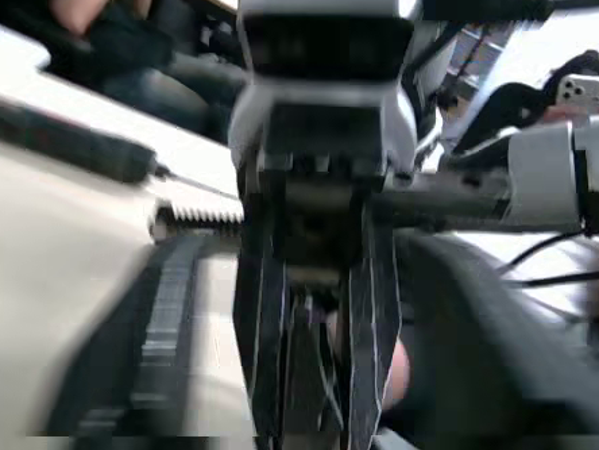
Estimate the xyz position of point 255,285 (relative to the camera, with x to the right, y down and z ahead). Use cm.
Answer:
(-1.1, 1.6, 13.7)

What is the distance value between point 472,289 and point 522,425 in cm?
2.1

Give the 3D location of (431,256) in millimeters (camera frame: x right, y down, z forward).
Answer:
(22, 5, 93)

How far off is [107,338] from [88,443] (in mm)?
15

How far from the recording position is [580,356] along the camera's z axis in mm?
74

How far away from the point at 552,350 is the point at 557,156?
26.9cm

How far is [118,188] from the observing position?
49.1 centimetres

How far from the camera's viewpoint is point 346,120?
0.15 m

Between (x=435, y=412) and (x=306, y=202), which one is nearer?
(x=435, y=412)

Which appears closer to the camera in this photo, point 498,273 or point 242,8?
point 498,273

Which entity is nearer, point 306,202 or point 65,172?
point 306,202

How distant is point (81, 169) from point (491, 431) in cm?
47.6

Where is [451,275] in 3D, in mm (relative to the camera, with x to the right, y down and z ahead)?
(24, 8, 88)

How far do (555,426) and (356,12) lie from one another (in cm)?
9.4

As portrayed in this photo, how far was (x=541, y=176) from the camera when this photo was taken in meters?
0.31

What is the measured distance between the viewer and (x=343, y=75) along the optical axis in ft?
0.48

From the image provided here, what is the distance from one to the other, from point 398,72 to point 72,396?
0.12m

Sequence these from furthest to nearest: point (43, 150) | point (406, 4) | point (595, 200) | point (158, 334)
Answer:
1. point (43, 150)
2. point (595, 200)
3. point (406, 4)
4. point (158, 334)

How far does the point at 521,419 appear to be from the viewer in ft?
0.23

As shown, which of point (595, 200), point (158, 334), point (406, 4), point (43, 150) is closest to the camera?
point (158, 334)

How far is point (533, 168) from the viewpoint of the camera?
31.4 centimetres

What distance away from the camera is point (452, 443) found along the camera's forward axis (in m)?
0.08

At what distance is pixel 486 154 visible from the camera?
33.4cm
